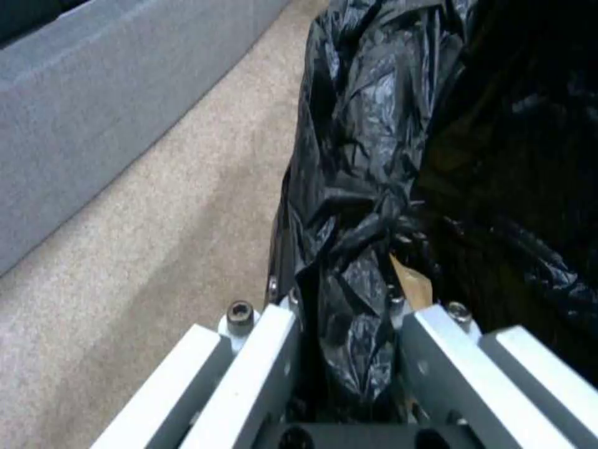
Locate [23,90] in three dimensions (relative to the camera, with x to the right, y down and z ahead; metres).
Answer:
(-0.296, -0.108, 0.323)

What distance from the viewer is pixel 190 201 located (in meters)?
0.487

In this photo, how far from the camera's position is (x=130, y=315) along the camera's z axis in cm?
39.6

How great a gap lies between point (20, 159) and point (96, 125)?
9.1 cm

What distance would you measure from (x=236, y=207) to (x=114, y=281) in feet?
0.621

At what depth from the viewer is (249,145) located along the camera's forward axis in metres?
0.559

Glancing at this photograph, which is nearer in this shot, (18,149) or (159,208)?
(18,149)

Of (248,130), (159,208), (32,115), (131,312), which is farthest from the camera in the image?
(248,130)

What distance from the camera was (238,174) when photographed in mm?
526

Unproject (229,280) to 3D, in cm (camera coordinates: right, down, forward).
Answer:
(-9.9, 6.2, 43.7)

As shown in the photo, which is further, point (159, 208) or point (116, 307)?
point (159, 208)

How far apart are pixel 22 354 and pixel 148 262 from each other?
156 mm

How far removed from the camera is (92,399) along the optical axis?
34.9 centimetres

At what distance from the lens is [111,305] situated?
1.308ft

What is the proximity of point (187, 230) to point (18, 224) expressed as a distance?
0.201 metres

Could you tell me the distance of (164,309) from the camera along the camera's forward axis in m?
0.405

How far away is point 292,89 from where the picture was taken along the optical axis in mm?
649

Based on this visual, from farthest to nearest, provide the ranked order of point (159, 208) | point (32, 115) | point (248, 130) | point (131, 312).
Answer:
point (248, 130) > point (159, 208) > point (131, 312) > point (32, 115)

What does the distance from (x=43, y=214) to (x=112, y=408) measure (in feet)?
0.706

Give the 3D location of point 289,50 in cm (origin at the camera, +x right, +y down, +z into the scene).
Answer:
(-2.0, -30.7, 71.3)

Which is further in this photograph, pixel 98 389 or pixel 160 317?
pixel 160 317

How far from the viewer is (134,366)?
0.370m

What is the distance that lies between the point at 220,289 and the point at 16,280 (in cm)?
26.4
